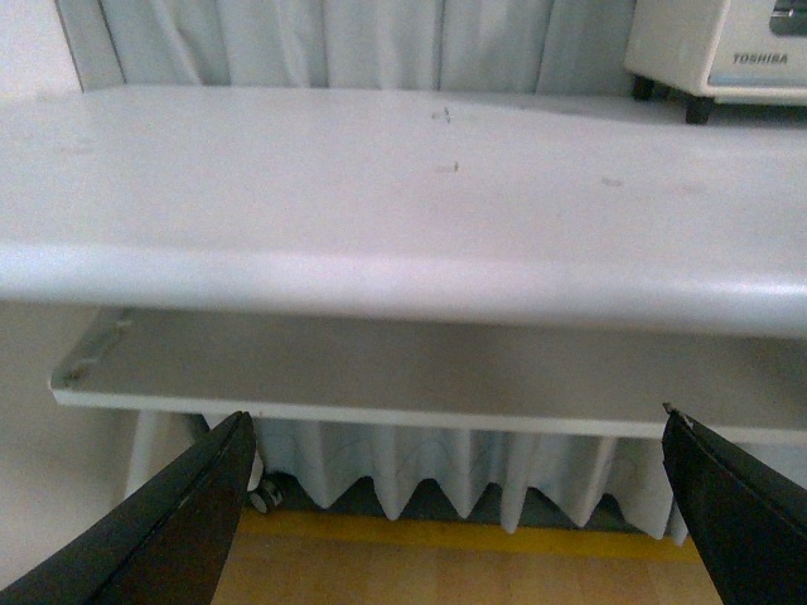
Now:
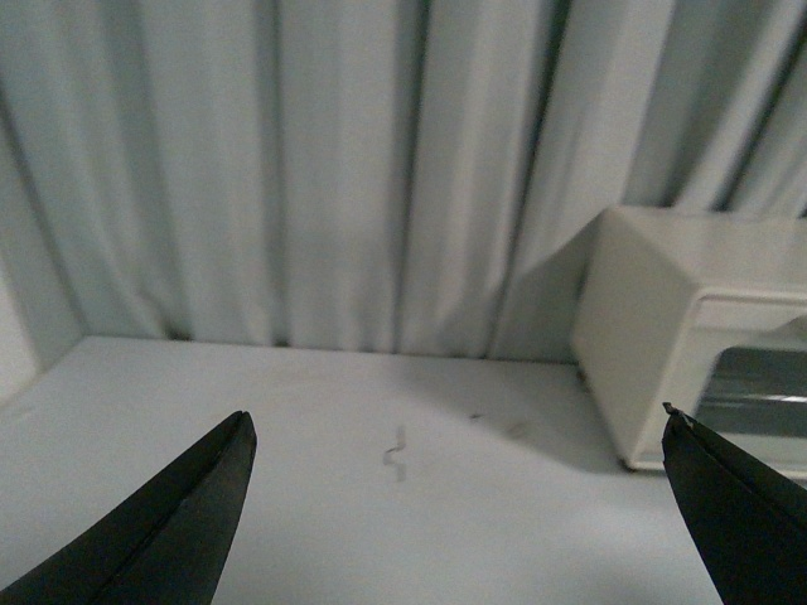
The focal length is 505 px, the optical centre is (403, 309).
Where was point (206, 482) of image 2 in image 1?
on the gripper
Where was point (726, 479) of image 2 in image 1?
on the gripper
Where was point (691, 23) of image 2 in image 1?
out of view
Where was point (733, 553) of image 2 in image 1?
on the gripper
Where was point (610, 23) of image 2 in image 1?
out of view
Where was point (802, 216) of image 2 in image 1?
out of view
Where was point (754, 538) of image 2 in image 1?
on the gripper
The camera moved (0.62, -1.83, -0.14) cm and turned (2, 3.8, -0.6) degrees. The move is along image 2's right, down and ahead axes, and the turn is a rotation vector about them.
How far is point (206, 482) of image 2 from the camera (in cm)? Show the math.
Match in image 1: it moves with the camera, so can't triangulate
Estimated depth ≈ 7.9 cm
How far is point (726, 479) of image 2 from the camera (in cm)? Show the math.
Match in image 1: it moves with the camera, so can't triangulate
Estimated depth ≈ 8.0 cm
